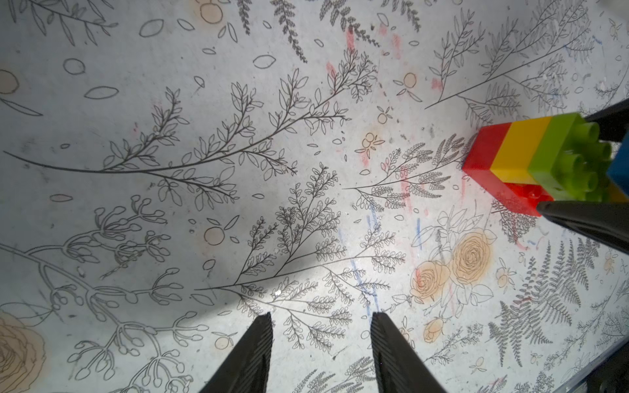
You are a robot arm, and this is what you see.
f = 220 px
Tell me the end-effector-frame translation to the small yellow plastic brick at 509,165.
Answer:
4.2 inches to the right, then 1.9 inches up, then 2.2 inches forward
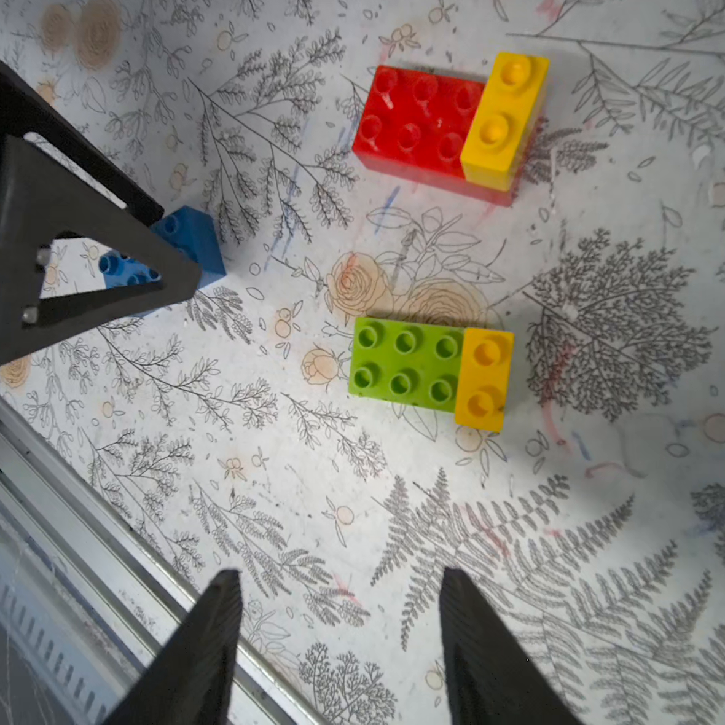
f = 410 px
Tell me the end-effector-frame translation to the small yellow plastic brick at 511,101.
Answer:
2.0 inches to the right, then 3.8 inches up, then 3.3 inches forward
